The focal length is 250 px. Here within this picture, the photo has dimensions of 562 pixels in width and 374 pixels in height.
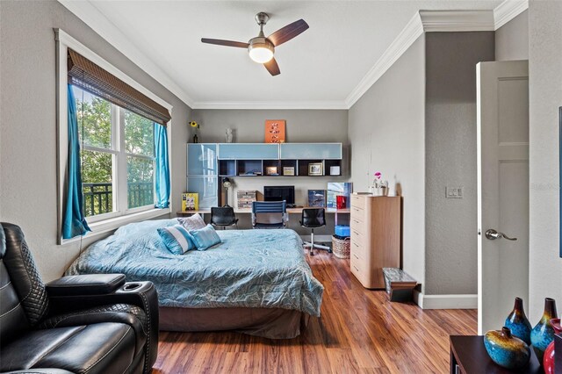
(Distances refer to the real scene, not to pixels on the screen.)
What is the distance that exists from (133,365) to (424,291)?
2.52 m

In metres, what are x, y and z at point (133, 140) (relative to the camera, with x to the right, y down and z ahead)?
(-1.92, -0.60, 3.28)

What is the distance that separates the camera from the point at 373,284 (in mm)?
3006

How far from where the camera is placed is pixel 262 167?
16.5 ft

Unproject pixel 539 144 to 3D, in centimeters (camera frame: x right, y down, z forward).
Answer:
(128, -21, 126)

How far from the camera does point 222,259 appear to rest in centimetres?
226

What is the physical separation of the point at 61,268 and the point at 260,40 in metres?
2.56

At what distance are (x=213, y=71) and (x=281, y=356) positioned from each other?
137 inches

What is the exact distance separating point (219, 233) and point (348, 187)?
275 cm

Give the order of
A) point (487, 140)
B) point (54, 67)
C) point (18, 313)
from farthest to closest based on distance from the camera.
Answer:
1. point (54, 67)
2. point (487, 140)
3. point (18, 313)

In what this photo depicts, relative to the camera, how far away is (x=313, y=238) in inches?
203

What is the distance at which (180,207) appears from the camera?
4.50 m

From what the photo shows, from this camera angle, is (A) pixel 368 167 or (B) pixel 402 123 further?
(A) pixel 368 167

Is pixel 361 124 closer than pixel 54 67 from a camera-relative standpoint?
No

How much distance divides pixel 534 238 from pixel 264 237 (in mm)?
2299

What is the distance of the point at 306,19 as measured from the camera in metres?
2.45

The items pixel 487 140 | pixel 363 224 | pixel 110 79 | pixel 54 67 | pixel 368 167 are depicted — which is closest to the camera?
pixel 487 140

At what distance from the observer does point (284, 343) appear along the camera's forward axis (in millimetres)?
1987

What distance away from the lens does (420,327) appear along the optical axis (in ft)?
7.23

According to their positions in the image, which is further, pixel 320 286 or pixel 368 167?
pixel 368 167

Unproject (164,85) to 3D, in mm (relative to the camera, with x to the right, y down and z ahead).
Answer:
(-1735, -1512, 3773)

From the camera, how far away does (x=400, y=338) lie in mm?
2053

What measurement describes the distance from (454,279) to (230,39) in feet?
11.2
